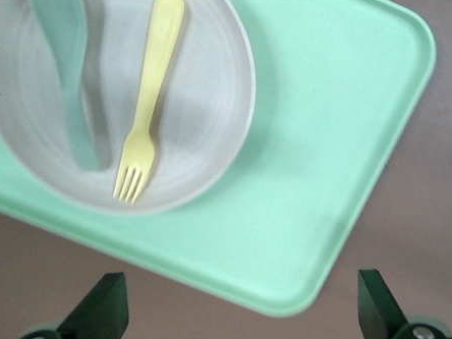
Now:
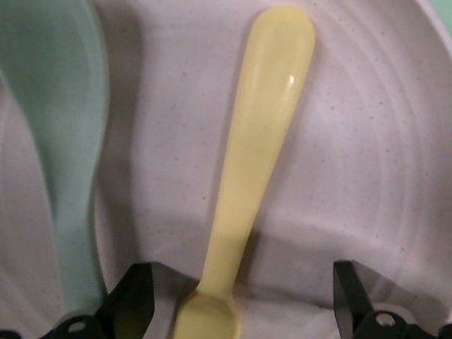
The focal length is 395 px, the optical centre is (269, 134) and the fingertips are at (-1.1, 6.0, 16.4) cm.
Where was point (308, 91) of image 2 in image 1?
[185, 32]
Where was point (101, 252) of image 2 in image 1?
[85, 114]
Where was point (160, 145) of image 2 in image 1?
[113, 58]
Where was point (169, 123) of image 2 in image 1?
[118, 47]
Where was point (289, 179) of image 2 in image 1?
[176, 77]
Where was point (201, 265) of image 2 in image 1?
[134, 119]
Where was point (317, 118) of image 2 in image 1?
[189, 46]
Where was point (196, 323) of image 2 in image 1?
[130, 146]
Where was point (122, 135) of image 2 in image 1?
[95, 53]
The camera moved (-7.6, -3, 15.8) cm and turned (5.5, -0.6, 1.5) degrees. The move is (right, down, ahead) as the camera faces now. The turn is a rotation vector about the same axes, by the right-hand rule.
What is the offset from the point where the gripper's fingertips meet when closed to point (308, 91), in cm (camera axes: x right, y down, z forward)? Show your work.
Match in image 1: (185, 32)
Lens distortion: small
With the camera's turn undone = (185, 32) rotated by (-5.5, 0.6, -1.5) degrees = (189, 74)
Shift in x = 189 - 308 = -119 px
Pixels from centre = 189 - 269 = -80 px
Depth = (focal length * move right - pixels from centre * move ahead) / shift = (395 * (-7.6) - (-80) * 15.8) / (-119) = (-3002 - (-1264)) / (-119) = -1738 / (-119) = 14.6 cm
Right of the camera = (x - centre x) * depth / focal length = (308 - 269) * 14.6 / 395 = 1.4 cm
Down from the camera = (y - centre y) * depth / focal length = (91 - 134) * 14.6 / 395 = -1.6 cm
From the fingertips = (right, down, depth) - fingertips = (1.4, -1.6, 14.6) - (-1.1, 6.0, 16.4) = (2.5, -7.6, -1.8) cm
Would the fingertips close on that exact spot? no
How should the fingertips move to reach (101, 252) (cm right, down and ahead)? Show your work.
Match in image 1: (85, 114)
Lens distortion: small
With the camera's turn undone = (85, 114) rotated by (-5.5, 0.6, -1.5) degrees = (90, 157)
Shift in y = 157 - 252 = -95 px
Pixels from centre = 157 - 134 = 23 px
Depth = (focal length * move down - pixels from centre * move ahead) / shift = (395 * (-3) - 23 * 15.8) / (-95) = (-1185 - 363.4) / (-95) = -1548.4 / (-95) = 16.3 cm
Right of the camera = (x - centre x) * depth / focal length = (101 - 269) * 16.3 / 395 = -6.9 cm
Down from the camera = (y - centre y) * depth / focal length = (252 - 134) * 16.3 / 395 = 4.9 cm
From the fingertips = (right, down, depth) - fingertips = (-6.9, 4.9, 16.3) - (-1.1, 6.0, 16.4) = (-5.8, -1.1, -0.1) cm
Would the fingertips close on that exact spot? no
